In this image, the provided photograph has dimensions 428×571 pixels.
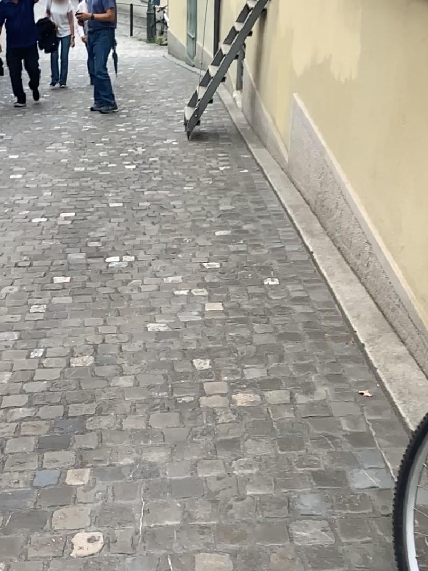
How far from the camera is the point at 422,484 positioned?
2349mm

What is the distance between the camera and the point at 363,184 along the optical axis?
4.01 m

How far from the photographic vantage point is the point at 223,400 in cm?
291

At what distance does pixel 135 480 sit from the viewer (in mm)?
2440

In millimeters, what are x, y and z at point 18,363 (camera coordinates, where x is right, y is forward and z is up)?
(-745, 3225, -301)

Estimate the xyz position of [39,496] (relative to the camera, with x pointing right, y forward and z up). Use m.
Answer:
(-0.49, 2.37, -0.60)

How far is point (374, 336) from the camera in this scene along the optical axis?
3.34m

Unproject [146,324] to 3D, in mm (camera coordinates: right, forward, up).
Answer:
(-284, 3597, -165)

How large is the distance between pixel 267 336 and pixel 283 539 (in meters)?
1.38

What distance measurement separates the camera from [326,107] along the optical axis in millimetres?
4867

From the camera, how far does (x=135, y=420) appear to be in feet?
9.13

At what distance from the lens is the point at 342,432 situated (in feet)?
8.84

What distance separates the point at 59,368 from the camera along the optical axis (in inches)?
125
